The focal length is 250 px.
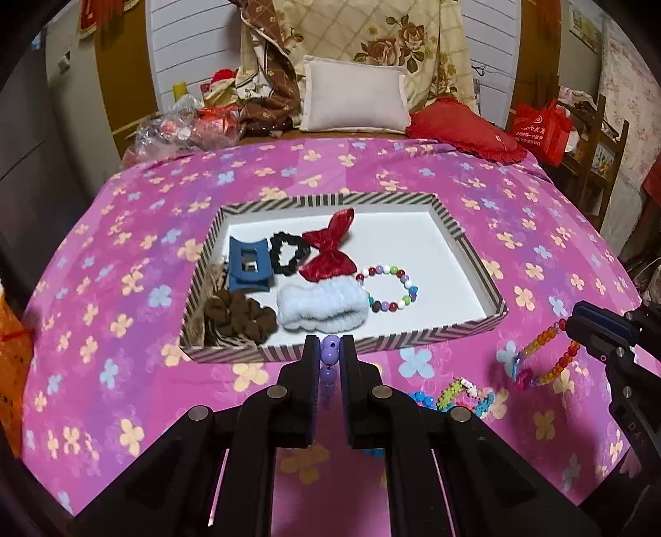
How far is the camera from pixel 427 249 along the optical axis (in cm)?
33.0

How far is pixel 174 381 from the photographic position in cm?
21.0

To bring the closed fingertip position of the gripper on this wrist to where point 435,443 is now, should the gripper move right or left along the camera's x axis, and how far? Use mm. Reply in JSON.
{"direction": "right", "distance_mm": 33}

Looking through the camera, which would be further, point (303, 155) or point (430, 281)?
point (303, 155)

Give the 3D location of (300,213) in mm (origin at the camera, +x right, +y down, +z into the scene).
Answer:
(-44, -95, 368)

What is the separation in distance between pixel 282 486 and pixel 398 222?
0.360 m

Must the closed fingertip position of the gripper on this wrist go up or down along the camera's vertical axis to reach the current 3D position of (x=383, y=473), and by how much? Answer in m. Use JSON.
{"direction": "down", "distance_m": 0.127}

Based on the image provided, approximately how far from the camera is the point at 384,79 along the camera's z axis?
2.493ft

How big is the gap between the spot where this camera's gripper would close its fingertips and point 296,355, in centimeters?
9.8

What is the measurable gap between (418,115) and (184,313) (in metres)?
0.955

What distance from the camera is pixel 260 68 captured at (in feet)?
2.188

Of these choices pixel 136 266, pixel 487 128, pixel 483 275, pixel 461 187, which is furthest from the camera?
pixel 487 128

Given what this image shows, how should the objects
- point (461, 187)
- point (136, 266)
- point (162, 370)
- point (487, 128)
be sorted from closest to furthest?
point (162, 370)
point (136, 266)
point (461, 187)
point (487, 128)

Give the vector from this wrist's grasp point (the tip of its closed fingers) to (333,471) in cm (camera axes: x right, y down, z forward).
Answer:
(0.2, 12.4, 3.3)

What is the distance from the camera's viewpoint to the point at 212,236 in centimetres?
30.6

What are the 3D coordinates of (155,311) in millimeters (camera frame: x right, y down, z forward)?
(-221, 43, 264)

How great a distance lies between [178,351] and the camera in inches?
9.14

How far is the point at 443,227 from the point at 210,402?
369 mm

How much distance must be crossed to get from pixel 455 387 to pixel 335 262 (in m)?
0.185

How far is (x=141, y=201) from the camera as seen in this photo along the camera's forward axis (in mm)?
449

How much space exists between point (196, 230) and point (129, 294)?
0.152 metres

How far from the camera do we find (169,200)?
44.4cm

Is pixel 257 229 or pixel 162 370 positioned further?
pixel 257 229

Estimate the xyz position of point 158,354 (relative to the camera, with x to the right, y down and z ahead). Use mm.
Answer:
(-194, 86, 228)

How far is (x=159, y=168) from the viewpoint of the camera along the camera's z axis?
1.889 ft

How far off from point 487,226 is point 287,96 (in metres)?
0.792
